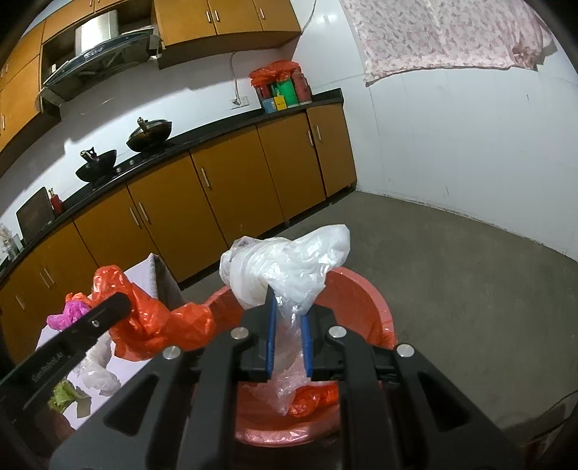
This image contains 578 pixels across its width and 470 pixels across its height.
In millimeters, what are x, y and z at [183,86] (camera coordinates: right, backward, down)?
(-791, -1264, -1140)

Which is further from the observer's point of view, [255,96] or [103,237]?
[255,96]

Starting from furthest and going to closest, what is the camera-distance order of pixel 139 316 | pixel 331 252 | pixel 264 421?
pixel 264 421
pixel 139 316
pixel 331 252

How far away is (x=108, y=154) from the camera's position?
895mm

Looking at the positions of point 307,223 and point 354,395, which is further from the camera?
point 307,223

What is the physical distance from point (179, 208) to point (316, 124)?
101.0 centimetres

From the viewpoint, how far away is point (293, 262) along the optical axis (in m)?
0.106

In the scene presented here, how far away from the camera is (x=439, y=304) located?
2.192ft

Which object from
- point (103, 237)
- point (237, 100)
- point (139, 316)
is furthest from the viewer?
point (237, 100)

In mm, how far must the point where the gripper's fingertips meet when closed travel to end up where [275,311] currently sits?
35

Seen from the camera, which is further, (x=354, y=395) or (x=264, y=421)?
(x=264, y=421)

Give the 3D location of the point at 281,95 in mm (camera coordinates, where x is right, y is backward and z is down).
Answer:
(-46, -1502, -1114)

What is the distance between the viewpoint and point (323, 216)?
1.515m

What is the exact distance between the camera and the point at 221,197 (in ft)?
3.868

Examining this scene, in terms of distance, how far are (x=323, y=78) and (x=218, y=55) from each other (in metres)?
0.882

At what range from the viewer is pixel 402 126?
113.3 cm

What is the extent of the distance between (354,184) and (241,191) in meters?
0.975

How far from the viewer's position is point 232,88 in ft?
4.819

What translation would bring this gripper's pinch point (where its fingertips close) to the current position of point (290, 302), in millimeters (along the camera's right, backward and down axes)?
(0, 29, -6)

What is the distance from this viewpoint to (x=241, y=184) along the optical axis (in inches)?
47.93

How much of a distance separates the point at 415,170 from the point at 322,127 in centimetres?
68.4

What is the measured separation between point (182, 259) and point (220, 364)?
1.237m

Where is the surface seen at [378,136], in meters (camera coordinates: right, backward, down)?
(0.623, -1.327, -0.683)

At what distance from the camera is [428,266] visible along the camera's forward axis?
0.853 metres

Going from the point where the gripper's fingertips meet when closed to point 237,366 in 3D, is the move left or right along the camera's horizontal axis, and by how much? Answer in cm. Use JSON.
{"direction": "left", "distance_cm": 1.8}

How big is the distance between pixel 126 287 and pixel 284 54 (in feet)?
7.181

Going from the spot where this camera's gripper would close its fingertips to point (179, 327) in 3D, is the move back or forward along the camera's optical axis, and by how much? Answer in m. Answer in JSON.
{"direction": "forward", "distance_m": 0.029}
